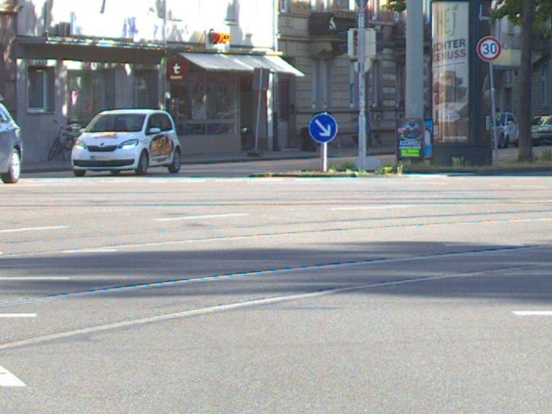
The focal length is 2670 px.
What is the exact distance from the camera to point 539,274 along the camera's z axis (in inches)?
795

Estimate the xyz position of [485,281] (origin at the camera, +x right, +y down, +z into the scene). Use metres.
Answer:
(1.51, 0.54, 19.30)

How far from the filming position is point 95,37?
257 ft

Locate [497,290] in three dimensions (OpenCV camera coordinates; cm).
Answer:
(155, 58, 1869)

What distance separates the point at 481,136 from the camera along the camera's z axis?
64782 mm

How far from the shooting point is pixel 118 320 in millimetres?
16322

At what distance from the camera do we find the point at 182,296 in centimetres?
1820

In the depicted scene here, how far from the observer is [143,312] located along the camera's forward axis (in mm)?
16917

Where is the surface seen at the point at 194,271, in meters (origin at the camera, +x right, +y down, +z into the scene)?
(-0.62, 0.49, 20.44)

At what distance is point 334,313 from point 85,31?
63065 mm

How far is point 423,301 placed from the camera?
17.7 meters

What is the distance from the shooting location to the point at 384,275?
65.1 ft

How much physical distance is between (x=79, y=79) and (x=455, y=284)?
200 feet

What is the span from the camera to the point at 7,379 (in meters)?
13.0
